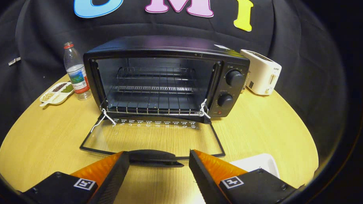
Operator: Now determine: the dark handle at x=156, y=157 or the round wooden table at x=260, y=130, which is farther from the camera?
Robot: round wooden table
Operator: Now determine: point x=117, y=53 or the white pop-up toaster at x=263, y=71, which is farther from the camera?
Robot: white pop-up toaster at x=263, y=71
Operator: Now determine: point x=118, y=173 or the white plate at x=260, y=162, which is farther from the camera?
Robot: white plate at x=260, y=162
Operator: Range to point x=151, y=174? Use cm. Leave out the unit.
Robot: 20.0
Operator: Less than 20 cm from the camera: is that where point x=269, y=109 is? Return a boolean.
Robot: false
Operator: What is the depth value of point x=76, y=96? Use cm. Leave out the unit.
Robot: 33.5
